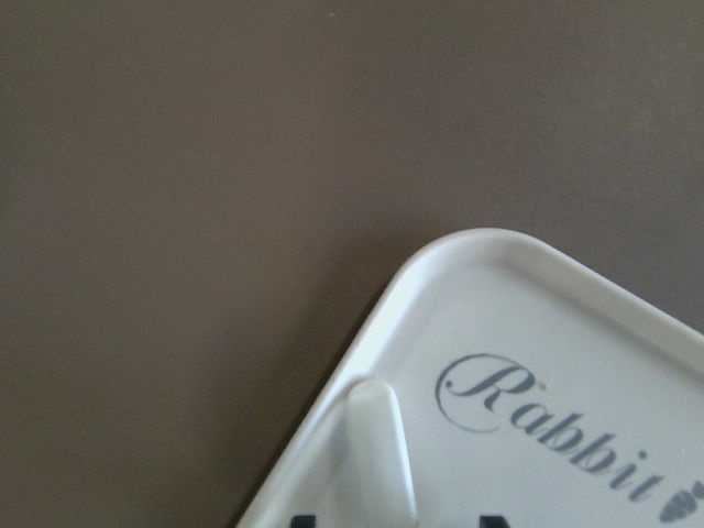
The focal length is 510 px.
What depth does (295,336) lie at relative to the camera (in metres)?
0.174

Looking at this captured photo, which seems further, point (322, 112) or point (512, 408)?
point (322, 112)

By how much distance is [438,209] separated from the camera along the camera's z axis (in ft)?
0.577

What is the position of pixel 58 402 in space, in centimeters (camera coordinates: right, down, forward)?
(-10.3, 4.9, 17.7)

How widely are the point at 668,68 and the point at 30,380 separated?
24.9 centimetres

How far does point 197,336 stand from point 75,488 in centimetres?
6.6

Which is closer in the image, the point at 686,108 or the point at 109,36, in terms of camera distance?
the point at 686,108

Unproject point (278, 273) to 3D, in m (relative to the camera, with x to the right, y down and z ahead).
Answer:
(-0.026, 0.004, 0.177)

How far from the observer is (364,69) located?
0.607 ft

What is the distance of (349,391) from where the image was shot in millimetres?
163

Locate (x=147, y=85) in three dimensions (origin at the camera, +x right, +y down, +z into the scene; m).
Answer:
(-0.077, -0.066, 0.191)

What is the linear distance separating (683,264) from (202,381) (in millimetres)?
165

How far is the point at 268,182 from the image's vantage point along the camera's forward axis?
18.2 cm

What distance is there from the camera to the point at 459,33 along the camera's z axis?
0.604 feet

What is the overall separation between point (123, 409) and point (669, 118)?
0.213m

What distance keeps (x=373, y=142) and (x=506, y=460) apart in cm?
11.5

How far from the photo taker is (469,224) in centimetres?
17.4

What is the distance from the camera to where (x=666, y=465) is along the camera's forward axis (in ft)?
0.516

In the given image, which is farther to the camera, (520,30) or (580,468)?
(520,30)

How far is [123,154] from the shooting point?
0.188 metres

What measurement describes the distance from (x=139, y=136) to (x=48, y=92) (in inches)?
1.63
